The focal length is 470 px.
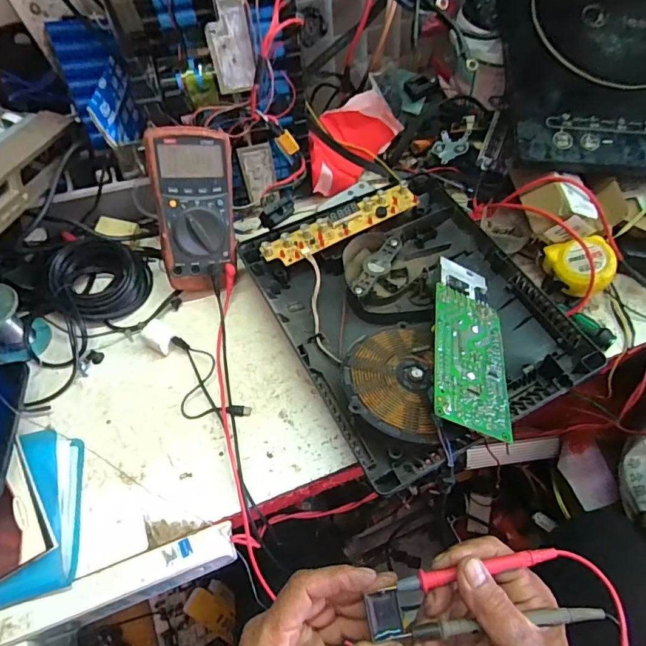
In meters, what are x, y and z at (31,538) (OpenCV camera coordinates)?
(-0.248, 0.186, 0.413)

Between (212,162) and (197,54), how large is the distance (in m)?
0.11

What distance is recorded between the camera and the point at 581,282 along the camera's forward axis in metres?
0.50

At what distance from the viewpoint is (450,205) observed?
0.60 m

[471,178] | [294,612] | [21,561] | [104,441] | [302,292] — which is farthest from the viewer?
[471,178]

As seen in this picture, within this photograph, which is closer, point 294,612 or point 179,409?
point 294,612

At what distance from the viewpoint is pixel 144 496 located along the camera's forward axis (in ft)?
1.51

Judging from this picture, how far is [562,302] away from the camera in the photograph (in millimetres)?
542

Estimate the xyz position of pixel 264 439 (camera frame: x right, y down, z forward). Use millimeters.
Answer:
(-59, 121, 481)

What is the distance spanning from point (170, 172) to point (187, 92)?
0.08m

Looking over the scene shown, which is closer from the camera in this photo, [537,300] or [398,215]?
[537,300]

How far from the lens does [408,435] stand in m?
0.42

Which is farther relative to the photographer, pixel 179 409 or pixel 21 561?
pixel 179 409

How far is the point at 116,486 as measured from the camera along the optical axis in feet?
1.53

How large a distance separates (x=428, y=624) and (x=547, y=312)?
348mm

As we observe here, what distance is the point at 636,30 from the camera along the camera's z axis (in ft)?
1.92

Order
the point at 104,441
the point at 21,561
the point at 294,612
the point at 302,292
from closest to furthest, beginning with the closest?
the point at 294,612
the point at 21,561
the point at 104,441
the point at 302,292

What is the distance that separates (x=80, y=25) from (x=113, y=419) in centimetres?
42.8

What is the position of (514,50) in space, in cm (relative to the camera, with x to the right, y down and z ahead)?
(22.7, -31.7, 56.3)

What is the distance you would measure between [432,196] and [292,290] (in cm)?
22.5

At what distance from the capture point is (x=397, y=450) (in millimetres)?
440

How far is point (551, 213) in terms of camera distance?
51.4 cm

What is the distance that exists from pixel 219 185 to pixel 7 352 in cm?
29.6
